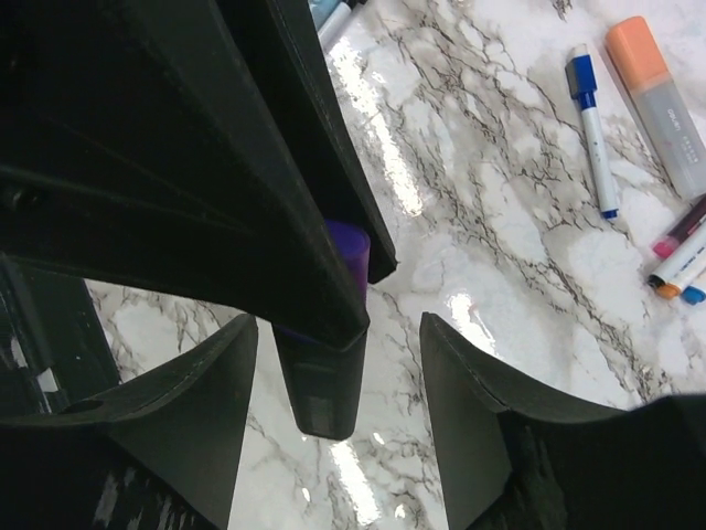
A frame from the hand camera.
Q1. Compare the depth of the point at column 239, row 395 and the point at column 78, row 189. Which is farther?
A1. point at column 239, row 395

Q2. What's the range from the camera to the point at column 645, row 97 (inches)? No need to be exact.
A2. 10

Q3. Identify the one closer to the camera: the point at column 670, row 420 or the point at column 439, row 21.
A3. point at column 670, row 420

